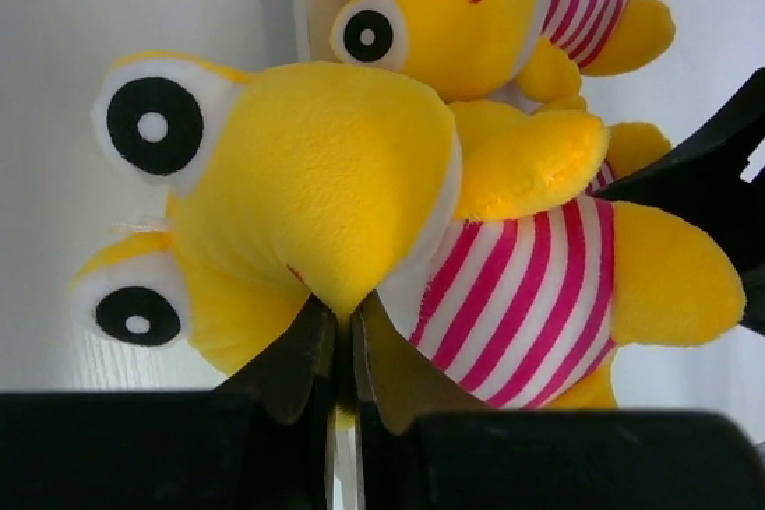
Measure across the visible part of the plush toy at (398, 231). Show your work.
Real size ≈ 16.5 cm
Opposite edges: (167, 204), (733, 272)
Apparent size = sqrt((733 - 167)^2 + (272 - 204)^2) = 570 px
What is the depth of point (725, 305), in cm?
16.1
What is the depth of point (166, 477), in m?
0.031
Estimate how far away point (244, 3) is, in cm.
33.5
